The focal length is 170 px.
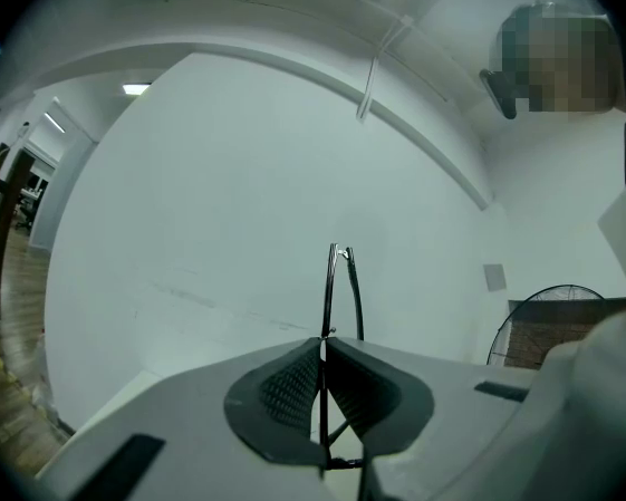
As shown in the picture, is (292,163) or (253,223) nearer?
(253,223)

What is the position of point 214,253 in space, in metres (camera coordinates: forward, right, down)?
(0.451, -0.284, 0.009)

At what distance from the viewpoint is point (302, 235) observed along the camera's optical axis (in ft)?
1.755

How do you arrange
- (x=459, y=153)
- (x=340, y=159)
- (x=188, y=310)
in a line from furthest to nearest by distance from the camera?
(x=459, y=153) > (x=340, y=159) > (x=188, y=310)

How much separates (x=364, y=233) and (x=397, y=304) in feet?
1.034

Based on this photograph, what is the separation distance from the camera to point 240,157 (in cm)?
50.8

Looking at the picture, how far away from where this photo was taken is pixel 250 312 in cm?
45.7

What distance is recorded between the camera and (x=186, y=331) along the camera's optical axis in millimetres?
395

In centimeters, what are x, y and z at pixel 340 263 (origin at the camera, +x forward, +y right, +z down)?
(56.0, 9.4, 4.5)

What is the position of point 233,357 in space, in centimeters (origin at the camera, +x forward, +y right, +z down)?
(41.3, -23.2, 30.8)

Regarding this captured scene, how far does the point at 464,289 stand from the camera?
784 millimetres

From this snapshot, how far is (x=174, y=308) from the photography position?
15.52 inches

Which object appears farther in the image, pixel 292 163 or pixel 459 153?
pixel 459 153

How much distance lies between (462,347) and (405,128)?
1.371 m

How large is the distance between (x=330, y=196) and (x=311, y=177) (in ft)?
0.314

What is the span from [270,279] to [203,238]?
23.3cm

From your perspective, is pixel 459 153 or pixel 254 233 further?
pixel 459 153

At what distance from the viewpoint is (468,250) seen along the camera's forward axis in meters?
0.846

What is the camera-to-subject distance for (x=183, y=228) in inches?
16.99

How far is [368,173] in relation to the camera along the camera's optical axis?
0.659m

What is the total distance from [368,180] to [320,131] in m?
0.289

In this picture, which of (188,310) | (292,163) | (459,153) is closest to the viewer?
(188,310)

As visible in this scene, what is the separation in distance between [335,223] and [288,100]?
59.6 centimetres
